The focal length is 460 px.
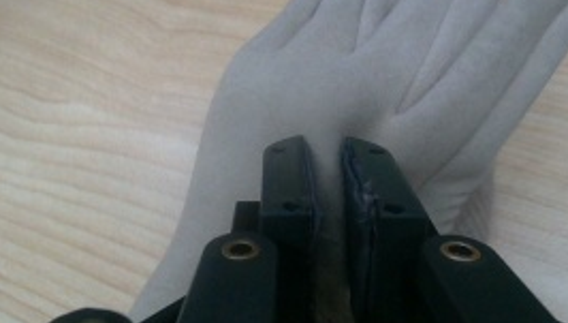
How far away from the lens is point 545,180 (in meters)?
0.148

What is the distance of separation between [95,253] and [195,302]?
103 millimetres

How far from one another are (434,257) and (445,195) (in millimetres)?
51

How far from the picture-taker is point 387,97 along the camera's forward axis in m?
0.109

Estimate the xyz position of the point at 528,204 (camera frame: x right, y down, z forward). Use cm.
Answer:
(7.6, 1.3, 14.5)

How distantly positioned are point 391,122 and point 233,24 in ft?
0.367

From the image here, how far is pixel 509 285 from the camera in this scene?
6.3cm

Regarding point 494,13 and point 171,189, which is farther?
point 171,189

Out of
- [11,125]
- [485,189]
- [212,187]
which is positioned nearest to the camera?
[212,187]

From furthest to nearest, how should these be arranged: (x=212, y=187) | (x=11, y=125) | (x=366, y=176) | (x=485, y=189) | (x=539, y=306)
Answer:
(x=11, y=125) > (x=485, y=189) > (x=212, y=187) > (x=366, y=176) > (x=539, y=306)

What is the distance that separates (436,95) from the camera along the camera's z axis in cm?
10.7

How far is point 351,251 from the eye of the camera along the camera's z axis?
89 mm

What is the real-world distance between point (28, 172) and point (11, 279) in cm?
4.0

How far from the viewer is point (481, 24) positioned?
11.1 centimetres

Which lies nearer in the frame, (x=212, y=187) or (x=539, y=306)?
(x=539, y=306)

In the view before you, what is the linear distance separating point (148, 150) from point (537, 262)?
5.16 inches

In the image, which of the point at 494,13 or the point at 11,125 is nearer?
the point at 494,13

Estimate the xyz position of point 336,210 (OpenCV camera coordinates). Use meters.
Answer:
(0.011, 0.010, 0.097)

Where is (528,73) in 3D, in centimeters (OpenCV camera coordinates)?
(5.5, -2.0, 10.5)

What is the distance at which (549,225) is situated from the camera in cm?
14.1

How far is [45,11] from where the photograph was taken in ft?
0.697

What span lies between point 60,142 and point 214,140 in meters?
0.093

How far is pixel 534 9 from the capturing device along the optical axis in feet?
0.322
